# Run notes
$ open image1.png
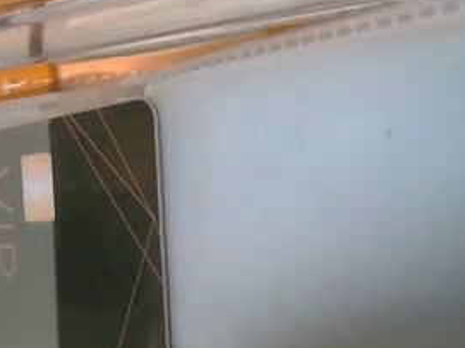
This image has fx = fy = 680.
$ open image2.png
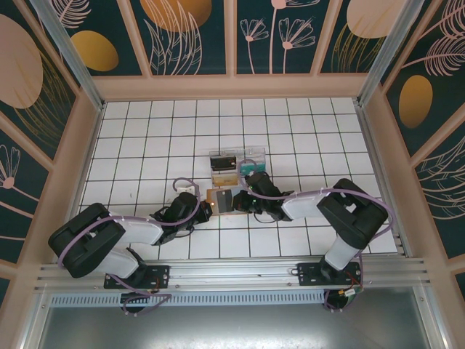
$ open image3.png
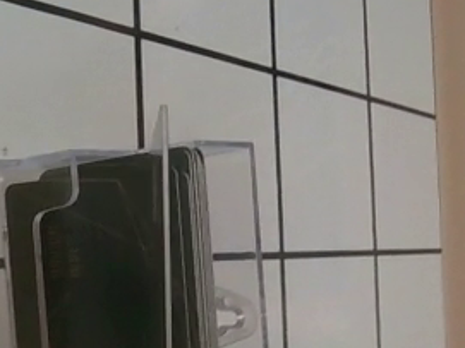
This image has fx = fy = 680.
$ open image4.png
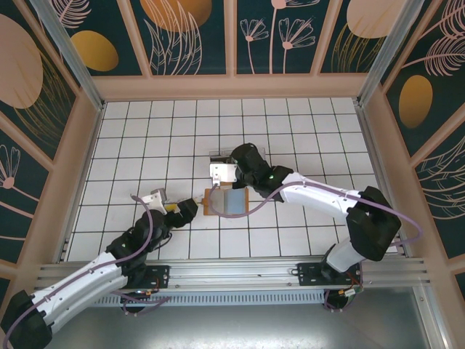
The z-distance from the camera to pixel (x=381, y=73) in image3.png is 472 mm.
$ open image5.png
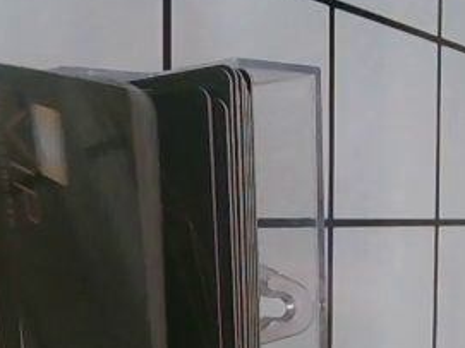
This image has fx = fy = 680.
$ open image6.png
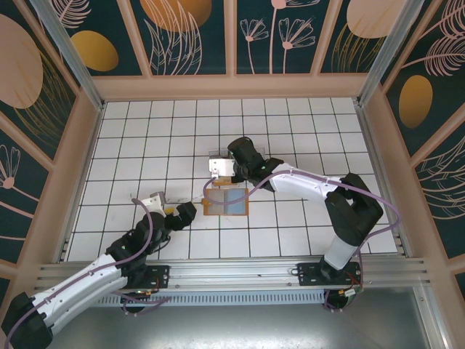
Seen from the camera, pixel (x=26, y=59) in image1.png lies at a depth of 125 mm.
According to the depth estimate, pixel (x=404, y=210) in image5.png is 361 mm from the camera.
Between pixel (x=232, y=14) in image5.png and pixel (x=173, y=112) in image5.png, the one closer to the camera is pixel (x=173, y=112) in image5.png.
